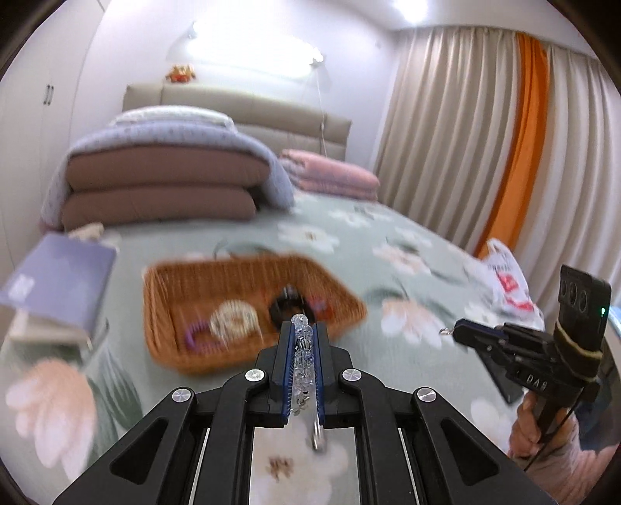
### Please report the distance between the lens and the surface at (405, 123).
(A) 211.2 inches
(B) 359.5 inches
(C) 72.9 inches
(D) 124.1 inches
C

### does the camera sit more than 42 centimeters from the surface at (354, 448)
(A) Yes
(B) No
B

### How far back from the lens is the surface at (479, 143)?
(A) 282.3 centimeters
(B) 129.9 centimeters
B

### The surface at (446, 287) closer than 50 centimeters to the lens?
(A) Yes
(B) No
B

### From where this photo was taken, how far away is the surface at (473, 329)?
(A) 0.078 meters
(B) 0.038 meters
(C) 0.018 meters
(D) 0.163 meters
D

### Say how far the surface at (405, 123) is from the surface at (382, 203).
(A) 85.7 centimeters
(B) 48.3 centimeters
A

